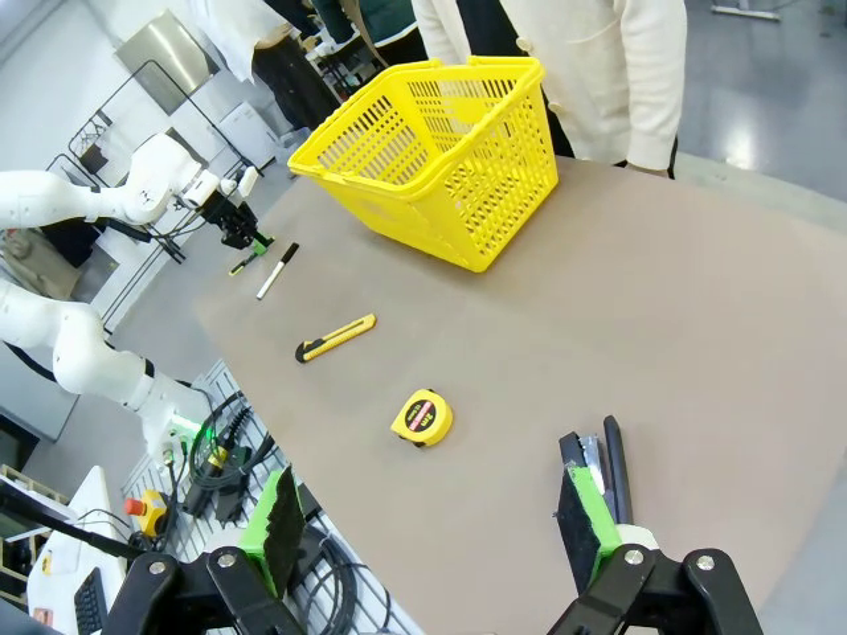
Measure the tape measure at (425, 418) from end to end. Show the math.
Real size ≈ 5.8 cm
Edges: (410, 441), (440, 397)
Size in the image = √((440 − 410)² + (441 − 397)²) = 53 px
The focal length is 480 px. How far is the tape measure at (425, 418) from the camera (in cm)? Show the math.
Depth = focal length × real size / size in the image = 480 × 5.8 / 53 = 52.5 cm
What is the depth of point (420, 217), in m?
0.541
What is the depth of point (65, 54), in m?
2.681
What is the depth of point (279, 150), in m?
4.094
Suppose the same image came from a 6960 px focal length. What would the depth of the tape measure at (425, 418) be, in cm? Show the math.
Depth = focal length × real size / size in the image = 6960 × 5.8 / 53 = 761.7 cm
